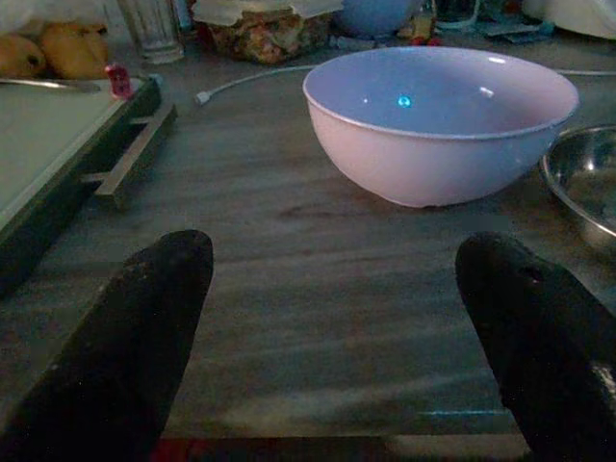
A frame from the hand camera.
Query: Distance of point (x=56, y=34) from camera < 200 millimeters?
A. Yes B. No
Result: B.
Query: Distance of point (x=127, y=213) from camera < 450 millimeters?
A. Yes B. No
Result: A.
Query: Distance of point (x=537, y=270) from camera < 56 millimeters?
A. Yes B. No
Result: B.
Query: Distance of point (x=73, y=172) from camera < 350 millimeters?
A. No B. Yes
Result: B.
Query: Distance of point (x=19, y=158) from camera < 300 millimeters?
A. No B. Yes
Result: B.
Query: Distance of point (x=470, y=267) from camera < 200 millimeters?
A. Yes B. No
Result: A.
